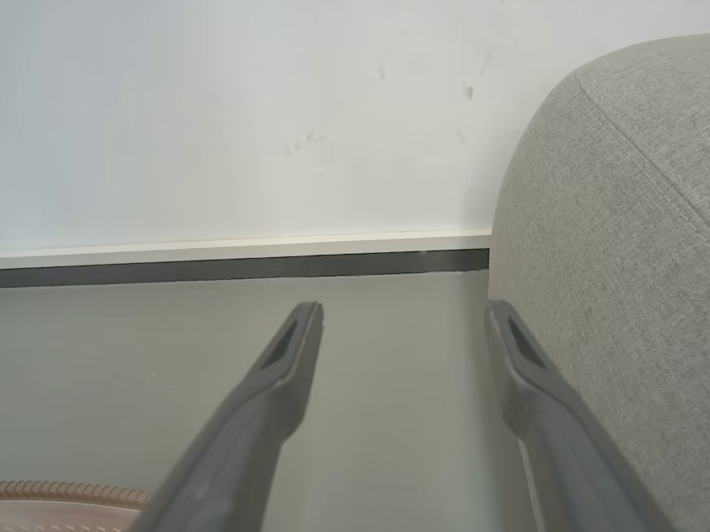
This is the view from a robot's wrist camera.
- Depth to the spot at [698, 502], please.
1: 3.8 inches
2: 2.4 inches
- 1
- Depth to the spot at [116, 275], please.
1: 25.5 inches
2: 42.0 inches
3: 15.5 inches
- 1
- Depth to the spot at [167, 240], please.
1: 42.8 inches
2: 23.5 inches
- 2
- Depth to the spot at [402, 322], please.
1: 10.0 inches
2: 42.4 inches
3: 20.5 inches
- 3
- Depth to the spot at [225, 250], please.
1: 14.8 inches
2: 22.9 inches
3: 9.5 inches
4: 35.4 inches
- 2
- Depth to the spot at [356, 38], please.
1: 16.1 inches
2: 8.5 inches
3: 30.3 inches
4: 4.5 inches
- 1
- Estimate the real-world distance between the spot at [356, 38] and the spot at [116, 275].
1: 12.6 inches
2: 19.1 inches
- 2
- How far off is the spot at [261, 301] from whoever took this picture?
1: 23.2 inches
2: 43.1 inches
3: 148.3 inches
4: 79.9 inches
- 1
